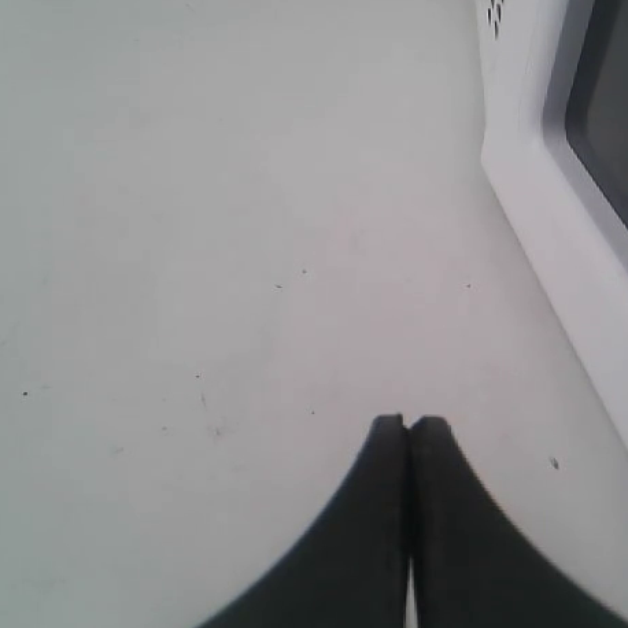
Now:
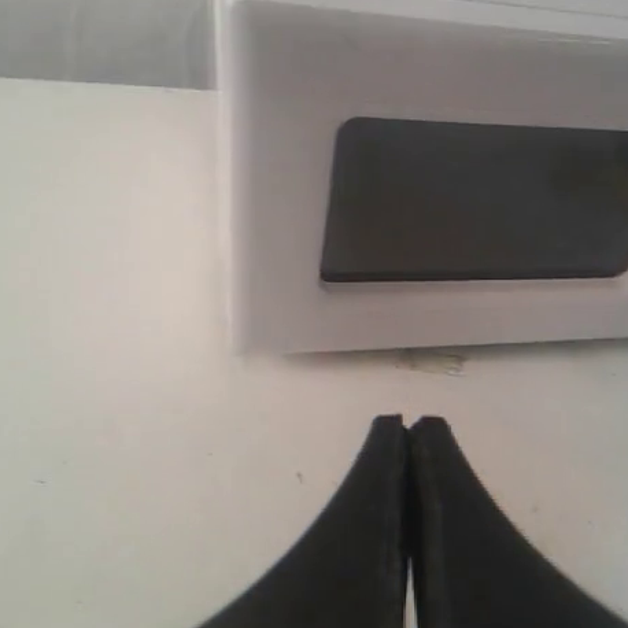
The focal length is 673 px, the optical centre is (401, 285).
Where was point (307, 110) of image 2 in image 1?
out of view
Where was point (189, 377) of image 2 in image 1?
[448, 210]
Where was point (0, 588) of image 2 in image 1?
[240, 388]
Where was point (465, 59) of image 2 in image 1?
out of view
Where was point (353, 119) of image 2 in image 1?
out of view
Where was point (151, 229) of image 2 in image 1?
[403, 70]
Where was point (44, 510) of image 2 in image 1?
[290, 317]
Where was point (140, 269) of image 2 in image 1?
[392, 105]
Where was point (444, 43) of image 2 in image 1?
out of view
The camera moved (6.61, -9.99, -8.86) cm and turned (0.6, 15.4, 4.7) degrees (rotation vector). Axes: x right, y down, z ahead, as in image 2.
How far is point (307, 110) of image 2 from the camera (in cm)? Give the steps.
Match in image 1: out of view, so can't triangulate
Depth ≈ 34.0 cm
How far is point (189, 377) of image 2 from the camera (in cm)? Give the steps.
Match in image 1: (448, 210)
Lens distortion: small
Corrected for the turn = (448, 210) rotated by (-0.6, -15.4, -4.7) degrees = (259, 220)
Parallax in y = 220 - 377 = -157 px
Pixels from centre = 220 - 285 = -65 px
Depth = (focal length * move down - pixels from centre * move ahead) / parallax = (673 * (-9.99) - (-65) * (-8.86)) / (-157) = (-6723.27 - 575.9) / (-157) = -7299.17 / (-157) = 46.5 cm
